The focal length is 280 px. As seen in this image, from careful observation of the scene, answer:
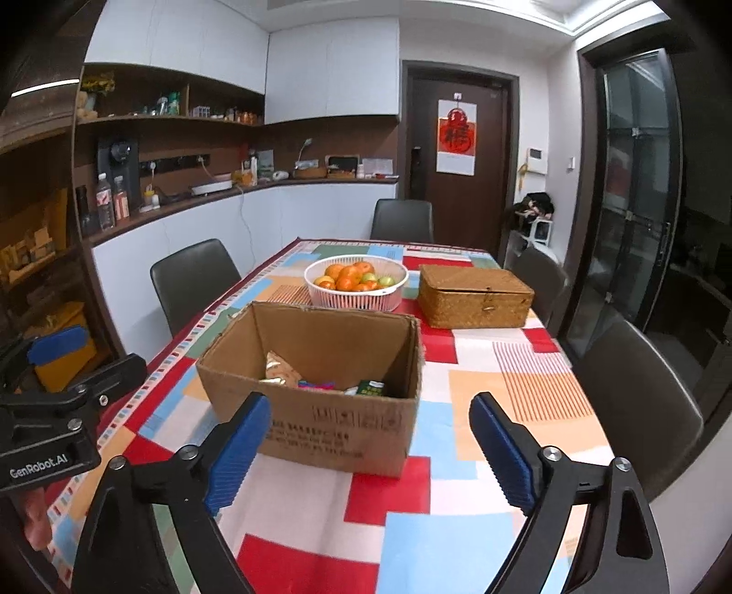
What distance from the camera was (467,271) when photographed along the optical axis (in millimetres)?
668

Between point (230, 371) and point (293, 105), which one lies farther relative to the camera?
point (293, 105)

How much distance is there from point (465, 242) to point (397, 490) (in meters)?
2.479

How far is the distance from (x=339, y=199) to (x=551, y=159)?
5.807 ft

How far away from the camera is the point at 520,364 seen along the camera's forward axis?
498mm

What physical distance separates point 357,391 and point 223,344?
192mm

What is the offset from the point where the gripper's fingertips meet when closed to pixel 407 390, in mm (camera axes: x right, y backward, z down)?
(50, -245, 67)

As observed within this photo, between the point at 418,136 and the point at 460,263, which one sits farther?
the point at 418,136

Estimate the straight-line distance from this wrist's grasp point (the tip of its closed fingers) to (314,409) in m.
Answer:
0.140

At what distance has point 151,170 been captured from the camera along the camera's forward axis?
108.0 cm

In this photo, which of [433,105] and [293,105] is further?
[433,105]

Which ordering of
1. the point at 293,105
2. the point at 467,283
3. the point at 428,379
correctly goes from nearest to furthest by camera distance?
the point at 428,379
the point at 467,283
the point at 293,105

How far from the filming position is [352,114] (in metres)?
1.610

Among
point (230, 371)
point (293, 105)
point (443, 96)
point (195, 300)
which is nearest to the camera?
point (230, 371)

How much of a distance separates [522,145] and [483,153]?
0.371 metres

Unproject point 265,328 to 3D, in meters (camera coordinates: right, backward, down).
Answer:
(-0.153, -0.392, 0.020)

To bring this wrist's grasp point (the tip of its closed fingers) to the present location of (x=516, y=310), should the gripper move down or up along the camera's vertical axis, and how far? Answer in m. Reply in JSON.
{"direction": "up", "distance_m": 0.046}

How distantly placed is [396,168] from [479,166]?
74.6 cm

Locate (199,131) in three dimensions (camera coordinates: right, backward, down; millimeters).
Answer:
(-1179, -1370, -1263)

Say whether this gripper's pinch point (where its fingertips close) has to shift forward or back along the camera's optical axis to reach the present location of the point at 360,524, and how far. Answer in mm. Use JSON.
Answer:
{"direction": "forward", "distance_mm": 122}

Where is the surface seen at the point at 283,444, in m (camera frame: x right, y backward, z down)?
(-0.102, -0.296, 0.152)

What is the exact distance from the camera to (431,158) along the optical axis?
2112 mm

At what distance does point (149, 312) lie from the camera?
91.6cm

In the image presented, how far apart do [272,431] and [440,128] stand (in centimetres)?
249.8

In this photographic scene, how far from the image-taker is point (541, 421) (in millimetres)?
369

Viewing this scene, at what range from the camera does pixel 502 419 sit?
0.089 meters

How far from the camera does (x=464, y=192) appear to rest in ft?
7.271
